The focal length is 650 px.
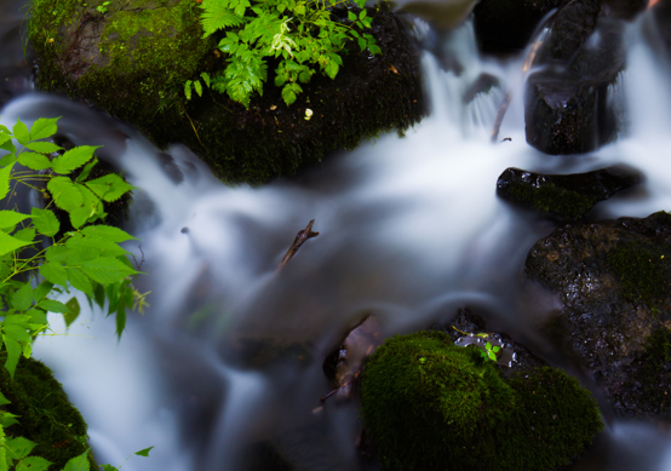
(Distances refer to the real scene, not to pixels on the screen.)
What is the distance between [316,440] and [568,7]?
3602mm

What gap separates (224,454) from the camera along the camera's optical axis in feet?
11.5

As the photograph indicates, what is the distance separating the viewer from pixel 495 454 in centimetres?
310

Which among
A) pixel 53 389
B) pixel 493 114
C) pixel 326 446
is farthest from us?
pixel 493 114

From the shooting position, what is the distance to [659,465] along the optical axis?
11.0 feet

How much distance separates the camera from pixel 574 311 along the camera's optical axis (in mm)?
3665

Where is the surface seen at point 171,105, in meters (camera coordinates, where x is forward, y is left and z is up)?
(4.08, 1.05, 0.84)

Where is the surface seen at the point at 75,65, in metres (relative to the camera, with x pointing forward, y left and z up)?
(4.29, 1.77, 1.16)

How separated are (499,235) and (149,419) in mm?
2383

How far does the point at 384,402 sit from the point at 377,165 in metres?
1.90

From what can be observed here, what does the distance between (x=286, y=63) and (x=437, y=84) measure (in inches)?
56.2

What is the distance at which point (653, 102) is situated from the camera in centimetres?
474

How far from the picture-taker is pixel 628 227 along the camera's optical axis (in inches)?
150

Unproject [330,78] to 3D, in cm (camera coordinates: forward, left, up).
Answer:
(414, 3, 104)

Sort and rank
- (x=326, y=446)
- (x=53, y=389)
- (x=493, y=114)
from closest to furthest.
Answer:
(x=53, y=389) < (x=326, y=446) < (x=493, y=114)

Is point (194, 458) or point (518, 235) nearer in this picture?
point (194, 458)

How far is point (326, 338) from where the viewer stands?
12.6 feet

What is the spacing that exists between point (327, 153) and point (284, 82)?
0.64m

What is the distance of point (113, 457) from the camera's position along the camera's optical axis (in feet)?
11.1

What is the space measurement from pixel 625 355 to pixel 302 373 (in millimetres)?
1715

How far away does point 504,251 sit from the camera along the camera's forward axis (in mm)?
4185

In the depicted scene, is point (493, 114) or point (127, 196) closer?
point (127, 196)

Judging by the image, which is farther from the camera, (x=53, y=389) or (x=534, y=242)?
(x=534, y=242)
